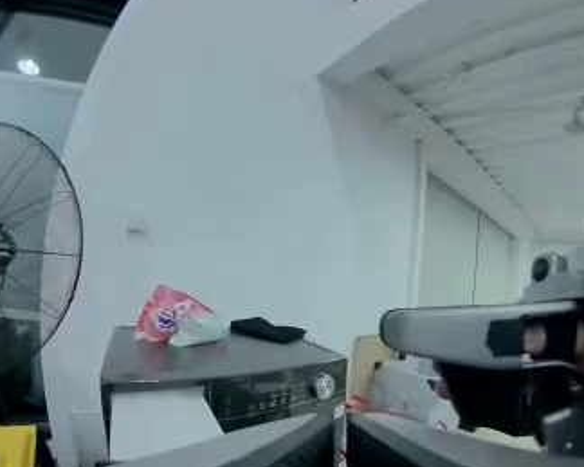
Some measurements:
In this picture, how far from the camera is point 480,359? Round it. Reply in plain English.
Seen from the camera, point 480,359 lies at a depth of 0.1 m.

depth from camera for point 547,350
Round it. Reply in plain English.
The distance between the camera and point 547,350 comes out to 0.1 m.

Compute the depth of point 224,119 in camera coordinates. Round it. Reply in plain English.
Seen from the camera, point 224,119 lies at a depth of 1.4 m.

Tell me the distance from the viewpoint to point 365,110. Round it. Reply in plain English.
The distance between the camera and point 365,110 comes out to 2.0 m.

Compute the depth of point 208,202 in camera coordinates. Round it. Reply in plain English.
By my estimate, point 208,202 is 1.4 m from the camera.

Which of point 145,390 and point 301,267 is at the greater distance from the camera? Reply in plain English.
From the camera's viewpoint, the farther of point 145,390 and point 301,267 is point 301,267.

Between point 224,119 and point 208,202, how far is it? Round it. Reply in plain English.
Going straight from point 208,202 to point 224,119 covers 0.5 m.

